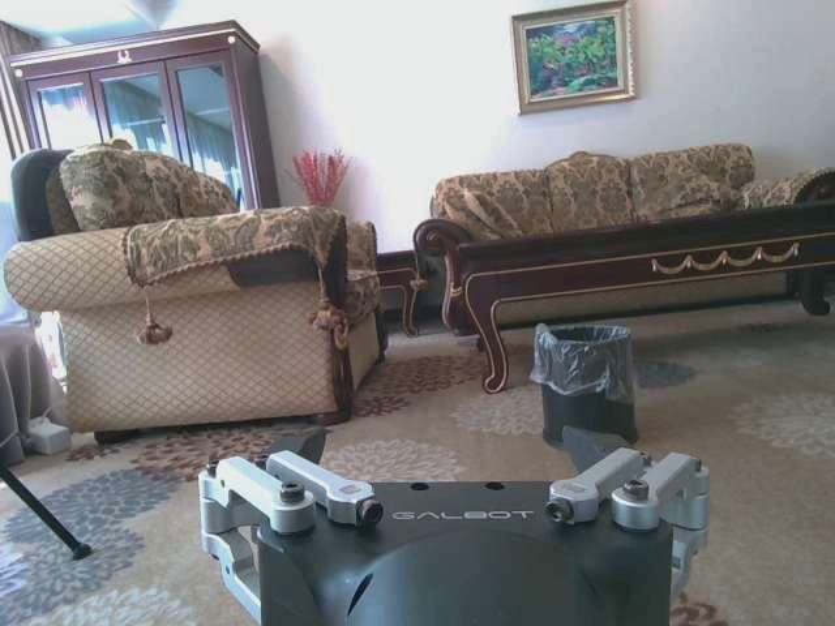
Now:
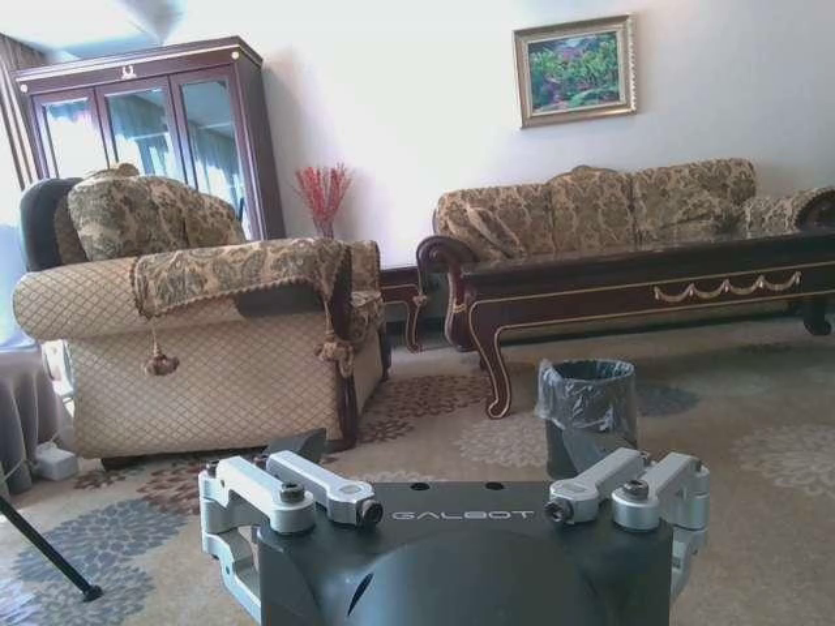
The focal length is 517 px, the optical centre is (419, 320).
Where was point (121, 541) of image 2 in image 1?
[113, 506]
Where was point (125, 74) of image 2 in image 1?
[121, 59]
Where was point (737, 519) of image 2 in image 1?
[735, 476]
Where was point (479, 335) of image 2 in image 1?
[475, 309]
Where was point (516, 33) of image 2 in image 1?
[513, 18]
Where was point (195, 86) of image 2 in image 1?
[191, 72]
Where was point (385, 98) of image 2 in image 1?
[382, 84]
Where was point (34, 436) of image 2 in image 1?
[26, 410]
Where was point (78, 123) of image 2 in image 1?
[74, 109]
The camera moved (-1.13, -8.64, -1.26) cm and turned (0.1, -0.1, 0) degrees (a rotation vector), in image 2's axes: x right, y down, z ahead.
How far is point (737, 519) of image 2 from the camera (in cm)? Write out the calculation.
In image 1: (735, 476)
Lens distortion: small
With the camera's turn undone = (735, 476) rotated by (-0.1, 0.1, 0) degrees = (736, 477)
Shift in y = 477 − 519 = -42 px
Pixels from centre = 477 − 320 = 157 px
Depth = (focal length × move down − pixels from centre × move ahead) ÷ shift = (517 × (-8.64) − 157 × (-1.26)) ÷ (-42) = (-4466.88 − (-197.82)) ÷ (-42) = -4269.06 ÷ (-42) = 101.6 cm
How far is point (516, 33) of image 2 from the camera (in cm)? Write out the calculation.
In image 1: (513, 18)
Lens distortion: small
With the camera's turn undone = (513, 18) rotated by (-0.1, 0.1, 0) degrees = (514, 19)
Shift in y = 19 − 33 = -14 px
Pixels from centre = 19 − 320 = -301 px
Depth = (focal length × move down − pixels from centre × move ahead) ÷ shift = (517 × (-8.64) − (-301) × (-1.26)) ÷ (-14) = (-4466.88 − 379.26) ÷ (-14) = -4846.14 ÷ (-14) = 346.2 cm
